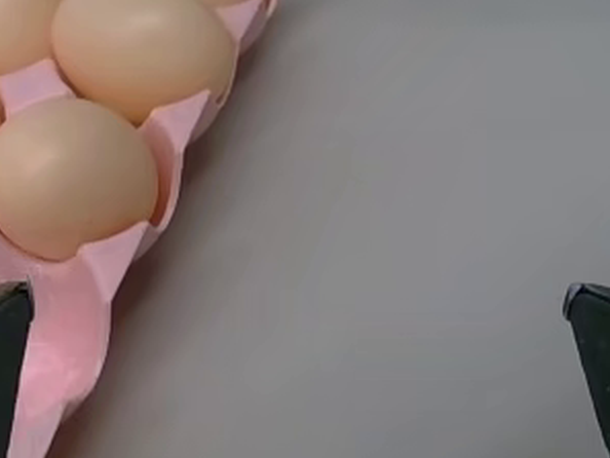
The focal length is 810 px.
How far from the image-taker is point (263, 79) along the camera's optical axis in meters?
0.254

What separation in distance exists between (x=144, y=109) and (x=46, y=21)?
4.1 centimetres

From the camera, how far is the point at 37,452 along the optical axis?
143 millimetres

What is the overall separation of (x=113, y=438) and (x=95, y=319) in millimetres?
30

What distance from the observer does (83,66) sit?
0.202 m

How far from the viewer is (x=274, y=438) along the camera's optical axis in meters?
0.175

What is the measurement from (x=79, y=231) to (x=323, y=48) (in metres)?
0.117

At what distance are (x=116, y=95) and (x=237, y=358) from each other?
0.073 metres

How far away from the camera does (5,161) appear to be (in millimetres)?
171

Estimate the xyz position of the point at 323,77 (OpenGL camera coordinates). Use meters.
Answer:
(0.005, 0.046, -0.252)

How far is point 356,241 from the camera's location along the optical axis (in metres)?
0.210

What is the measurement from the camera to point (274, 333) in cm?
19.4

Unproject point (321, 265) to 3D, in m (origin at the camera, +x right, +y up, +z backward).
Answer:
(0.004, -0.010, -0.206)

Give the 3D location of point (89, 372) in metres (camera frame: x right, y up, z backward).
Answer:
(-0.045, -0.030, -0.164)

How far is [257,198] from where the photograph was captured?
223mm

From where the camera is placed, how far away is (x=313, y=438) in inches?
6.85

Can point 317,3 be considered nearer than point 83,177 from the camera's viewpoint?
No

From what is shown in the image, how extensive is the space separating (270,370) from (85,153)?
0.213 ft

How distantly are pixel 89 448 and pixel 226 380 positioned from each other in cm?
3.5

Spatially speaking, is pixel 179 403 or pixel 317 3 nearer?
pixel 179 403
